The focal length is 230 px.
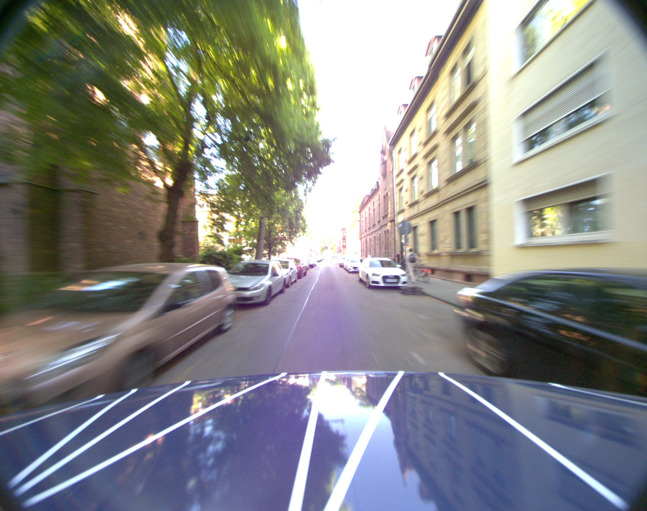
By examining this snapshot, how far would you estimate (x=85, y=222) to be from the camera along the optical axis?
11444mm

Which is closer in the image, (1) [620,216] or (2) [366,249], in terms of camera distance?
(1) [620,216]

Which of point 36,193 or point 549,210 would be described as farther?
point 36,193

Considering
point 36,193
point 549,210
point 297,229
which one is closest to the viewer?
point 549,210

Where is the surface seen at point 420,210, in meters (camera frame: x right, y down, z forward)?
(6.42, -3.17, 15.22)

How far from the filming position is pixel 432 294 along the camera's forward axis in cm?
912

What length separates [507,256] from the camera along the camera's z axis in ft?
25.5

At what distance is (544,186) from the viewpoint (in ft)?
21.0

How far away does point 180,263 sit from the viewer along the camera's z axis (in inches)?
456

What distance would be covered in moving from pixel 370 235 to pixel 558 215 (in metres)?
27.0

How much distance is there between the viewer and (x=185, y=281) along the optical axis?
375 cm

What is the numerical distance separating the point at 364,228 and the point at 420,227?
23810 mm

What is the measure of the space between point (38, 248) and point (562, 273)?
1999cm

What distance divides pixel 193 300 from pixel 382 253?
22.8 meters

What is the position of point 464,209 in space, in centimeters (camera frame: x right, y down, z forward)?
(625, -217, 1015)

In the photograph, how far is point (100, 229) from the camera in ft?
44.0

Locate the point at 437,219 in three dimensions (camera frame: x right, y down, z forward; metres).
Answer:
(6.38, -2.15, 12.83)

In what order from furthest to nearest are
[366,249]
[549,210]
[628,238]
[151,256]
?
[366,249] → [151,256] → [549,210] → [628,238]

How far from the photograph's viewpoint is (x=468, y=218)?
1009cm

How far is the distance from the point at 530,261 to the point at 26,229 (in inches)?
781

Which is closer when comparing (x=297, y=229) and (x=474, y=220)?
(x=474, y=220)

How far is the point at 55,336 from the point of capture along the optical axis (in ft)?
7.75

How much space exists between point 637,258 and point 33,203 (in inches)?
804
